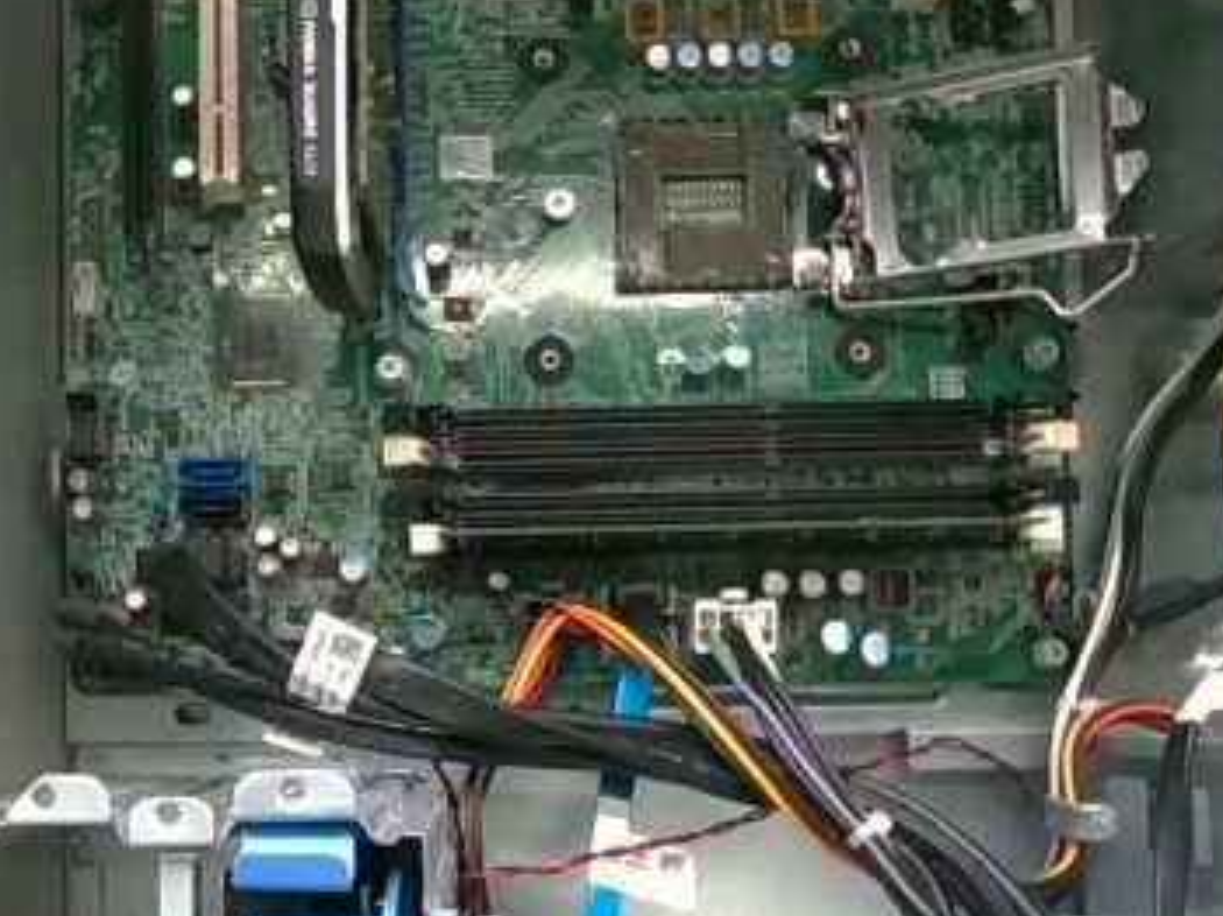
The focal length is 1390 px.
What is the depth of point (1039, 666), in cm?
32.9
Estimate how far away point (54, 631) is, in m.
0.326
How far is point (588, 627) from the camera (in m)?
0.302
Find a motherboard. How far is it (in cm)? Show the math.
Pixel: (711, 246)
Edges: (64, 235), (1098, 235)
Size in the image = 1098 − 64 = 1034 px
Real size ≈ 24.3 cm
Distance from the camera = focal length × real size ÷ size in the image = 1390 × 24.3 ÷ 1034 = 32.7 cm
